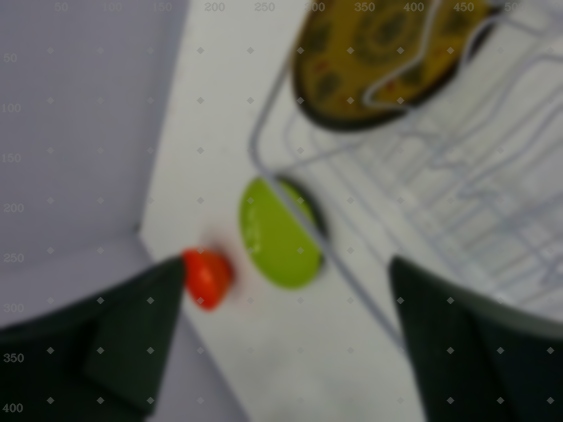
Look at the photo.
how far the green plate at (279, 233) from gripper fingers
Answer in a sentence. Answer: The separation between the fingertips and the green plate at (279, 233) measures 31.7 cm.
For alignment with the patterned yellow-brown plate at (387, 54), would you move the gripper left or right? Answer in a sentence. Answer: Compared with the jaws, the patterned yellow-brown plate at (387, 54) is off to the right.
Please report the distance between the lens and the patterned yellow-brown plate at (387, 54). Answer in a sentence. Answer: The estimated depth of the patterned yellow-brown plate at (387, 54) from the camera is 23.8 cm.
